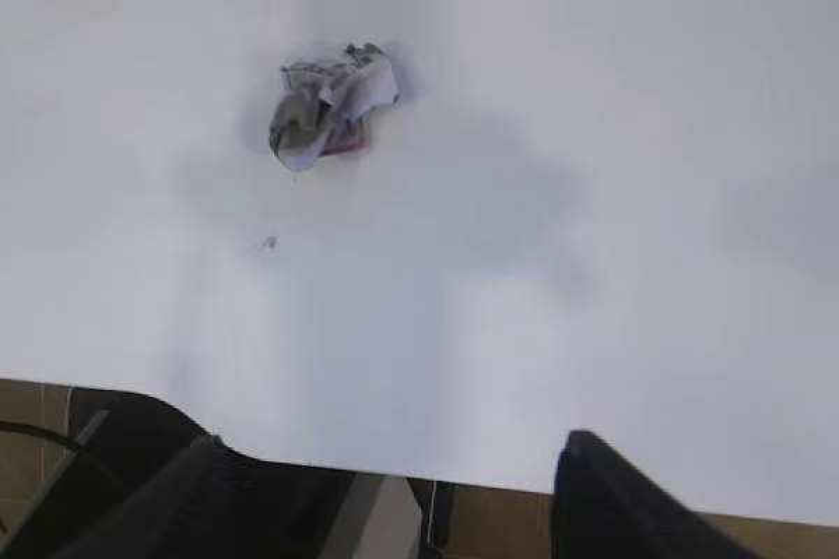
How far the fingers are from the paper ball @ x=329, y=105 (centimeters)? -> 17.7 centimeters
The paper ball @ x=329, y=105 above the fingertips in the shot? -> yes
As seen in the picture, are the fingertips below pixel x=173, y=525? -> no
